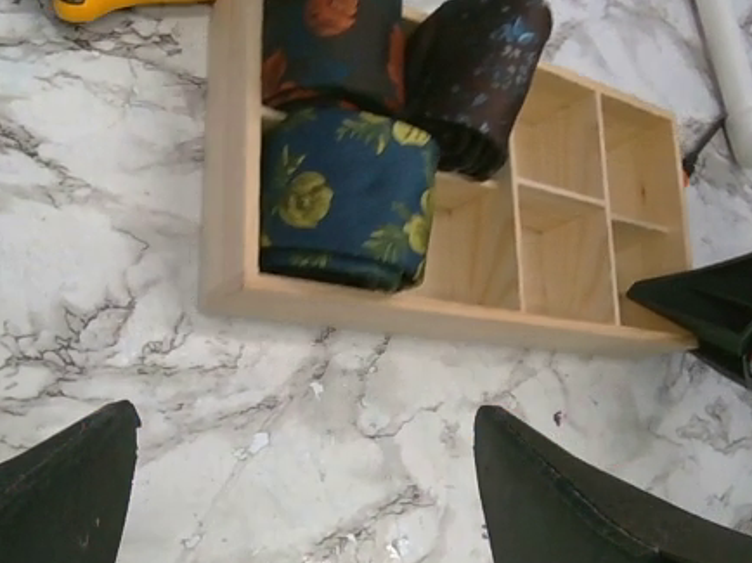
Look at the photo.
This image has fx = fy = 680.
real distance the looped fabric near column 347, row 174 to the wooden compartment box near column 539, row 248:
7.9 inches.
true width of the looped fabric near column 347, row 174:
2.8 inches.
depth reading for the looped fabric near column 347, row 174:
10.7 inches.
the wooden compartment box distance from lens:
16.9 inches.
